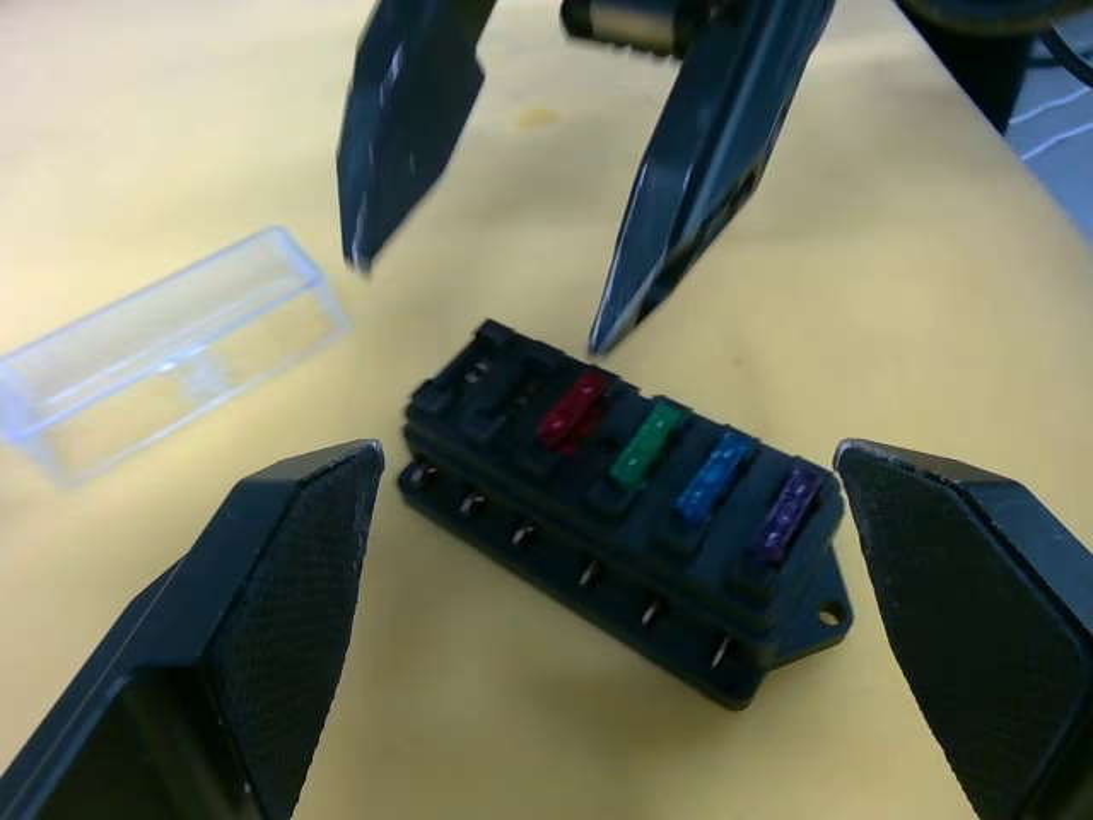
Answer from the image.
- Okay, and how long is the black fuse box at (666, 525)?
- 10.1 centimetres
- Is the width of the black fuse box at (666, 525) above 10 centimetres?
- no
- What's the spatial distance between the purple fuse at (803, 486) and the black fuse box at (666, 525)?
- 2.7 centimetres
